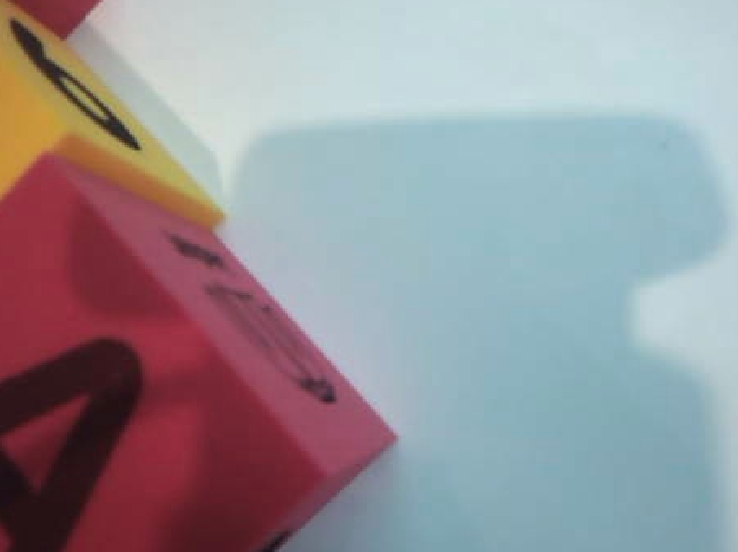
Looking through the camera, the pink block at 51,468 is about 0.080 metres away.
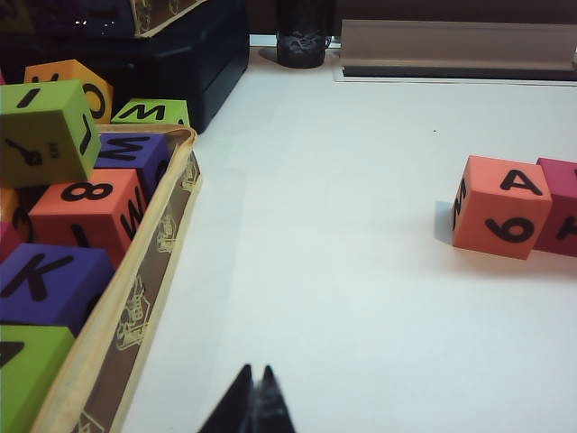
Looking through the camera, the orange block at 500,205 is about 0.276 metres away.
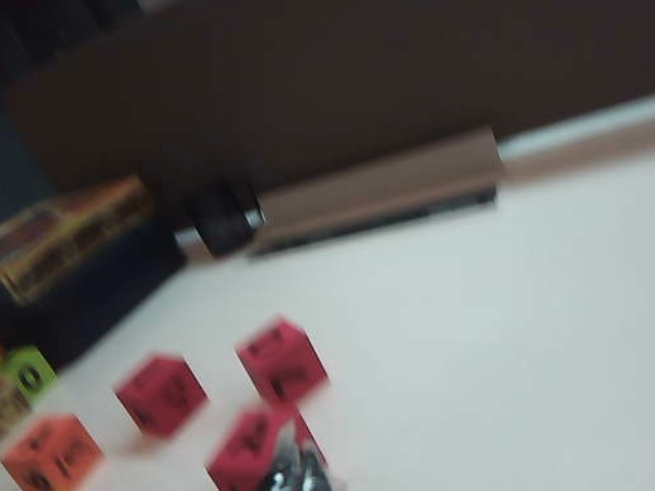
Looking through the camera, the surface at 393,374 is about 0.482 metres away.
